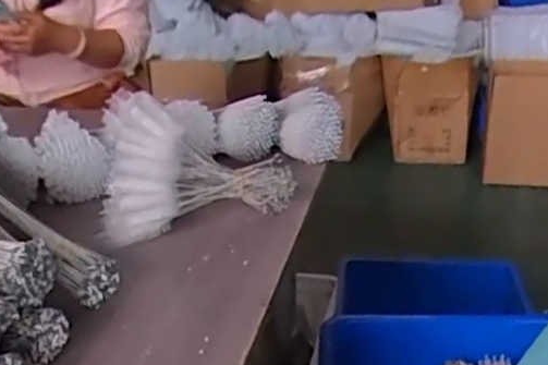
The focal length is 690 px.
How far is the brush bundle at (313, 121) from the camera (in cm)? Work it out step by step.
Edges: (310, 87), (310, 164)
Physical span ≈ 11.1 cm
Apparent span = 164 − 87 = 77 px
Depth = focal length × physical span ÷ apparent span = 690 × 11.1 ÷ 77 = 99.5 cm
